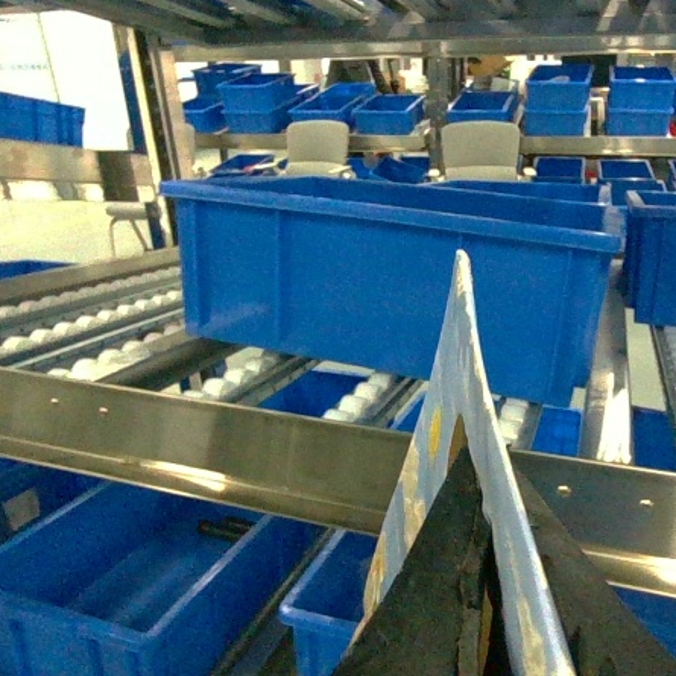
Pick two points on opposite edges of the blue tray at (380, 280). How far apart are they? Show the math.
Physical size ≈ 43.7 cm
Endpoints: (183, 256), (599, 307)
Size in the image = √((599 - 183)² + (307 - 256)²) = 419 px
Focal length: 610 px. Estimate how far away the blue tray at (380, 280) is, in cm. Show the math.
Depth = focal length × physical size / size in the image = 610 × 43.7 / 419 = 63.6 cm
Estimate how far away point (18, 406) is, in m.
0.594
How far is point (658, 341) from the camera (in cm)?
84.9
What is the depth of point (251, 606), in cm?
97.8
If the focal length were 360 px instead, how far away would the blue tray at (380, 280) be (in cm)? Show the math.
Depth = focal length × physical size / size in the image = 360 × 43.7 / 419 = 37.5 cm
